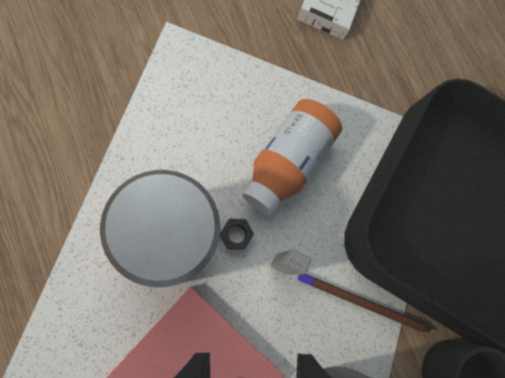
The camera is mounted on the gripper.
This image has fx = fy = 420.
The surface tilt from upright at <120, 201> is 90°.
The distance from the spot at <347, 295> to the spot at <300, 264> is 8.4 cm.
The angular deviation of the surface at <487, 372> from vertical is 2°.
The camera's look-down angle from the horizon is 75°.
